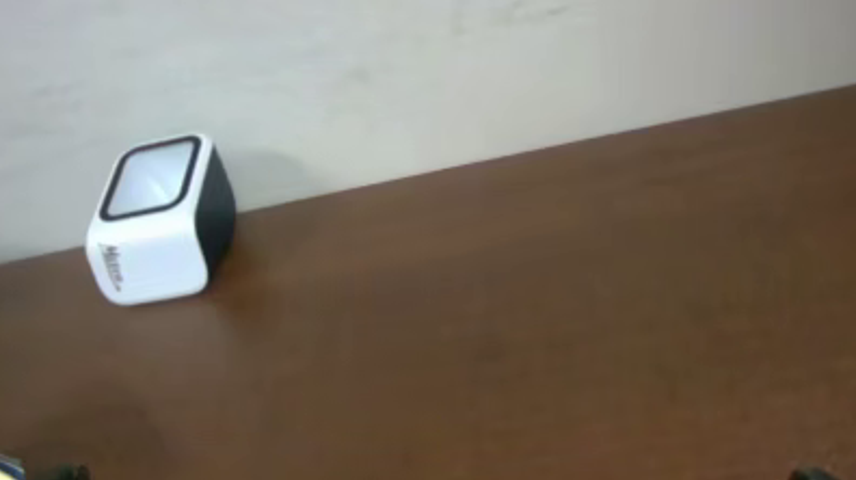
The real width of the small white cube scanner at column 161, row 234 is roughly 11.6 centimeters.
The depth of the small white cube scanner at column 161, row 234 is 51.0 centimeters.
